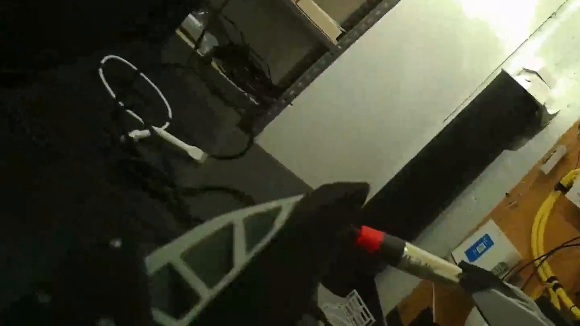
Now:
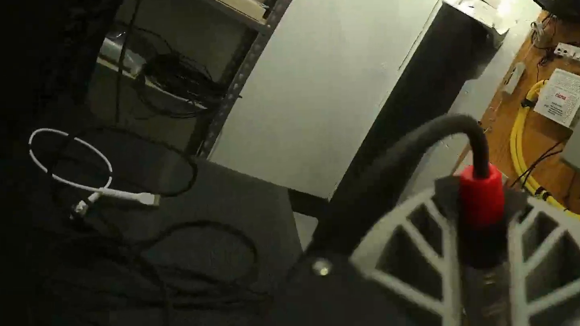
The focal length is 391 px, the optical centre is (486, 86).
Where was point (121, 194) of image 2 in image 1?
[173, 140]
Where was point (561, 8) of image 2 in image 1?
out of view
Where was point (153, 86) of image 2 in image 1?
[217, 69]
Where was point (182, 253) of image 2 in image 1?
[211, 212]
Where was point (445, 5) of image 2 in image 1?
[503, 73]
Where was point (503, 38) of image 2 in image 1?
[551, 118]
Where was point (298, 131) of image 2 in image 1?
[333, 152]
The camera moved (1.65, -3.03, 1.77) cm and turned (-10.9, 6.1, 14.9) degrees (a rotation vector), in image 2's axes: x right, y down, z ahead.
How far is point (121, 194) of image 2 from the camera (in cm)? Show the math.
In image 1: (173, 140)
Lens distortion: too large to triangulate
Depth by eye ≈ 31.0 cm
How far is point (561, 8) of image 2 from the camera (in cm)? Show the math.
In image 1: out of view, so can't triangulate
Depth by eye ≈ 133.3 cm
